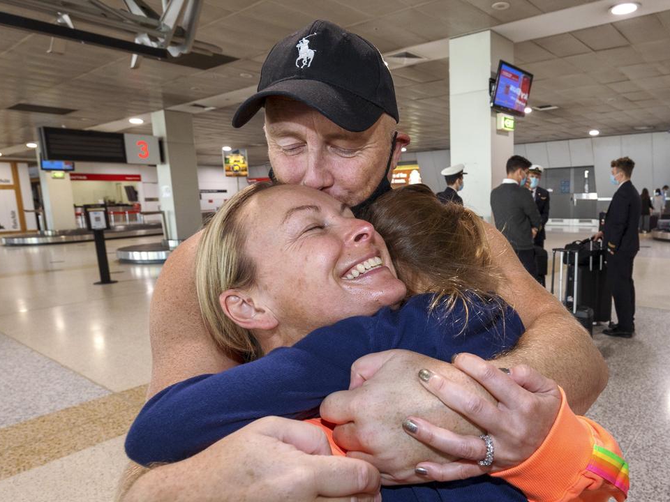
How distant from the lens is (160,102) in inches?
466

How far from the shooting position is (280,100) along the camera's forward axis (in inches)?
42.3

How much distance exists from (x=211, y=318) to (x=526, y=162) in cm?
552

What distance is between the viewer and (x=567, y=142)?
2121 cm

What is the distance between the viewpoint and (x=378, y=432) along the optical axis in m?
0.65

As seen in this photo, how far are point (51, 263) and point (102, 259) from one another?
16.4 feet

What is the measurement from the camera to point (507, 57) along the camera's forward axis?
6.98 metres

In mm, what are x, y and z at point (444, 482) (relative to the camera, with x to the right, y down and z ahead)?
(186, 389, 773)

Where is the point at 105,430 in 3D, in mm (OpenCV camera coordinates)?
(-1498, 1179, 3200)

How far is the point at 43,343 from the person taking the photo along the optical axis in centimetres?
525

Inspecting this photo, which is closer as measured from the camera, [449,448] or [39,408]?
[449,448]

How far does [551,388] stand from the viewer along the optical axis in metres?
0.68

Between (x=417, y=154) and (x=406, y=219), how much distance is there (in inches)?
1013

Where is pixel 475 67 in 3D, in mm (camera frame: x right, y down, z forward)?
(2079, -2701, 6724)

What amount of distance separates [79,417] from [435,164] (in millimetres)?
23527

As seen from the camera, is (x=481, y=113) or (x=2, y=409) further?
(x=481, y=113)

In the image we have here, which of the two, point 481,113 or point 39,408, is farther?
point 481,113

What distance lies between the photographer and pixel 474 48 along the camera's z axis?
22.0ft

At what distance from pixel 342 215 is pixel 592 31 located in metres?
7.78

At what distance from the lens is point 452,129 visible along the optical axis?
7.18 m

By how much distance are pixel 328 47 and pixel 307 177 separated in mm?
281

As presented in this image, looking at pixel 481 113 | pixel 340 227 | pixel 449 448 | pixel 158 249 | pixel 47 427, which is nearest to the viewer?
pixel 449 448

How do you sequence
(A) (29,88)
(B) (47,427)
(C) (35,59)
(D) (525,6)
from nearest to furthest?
(B) (47,427)
(D) (525,6)
(C) (35,59)
(A) (29,88)
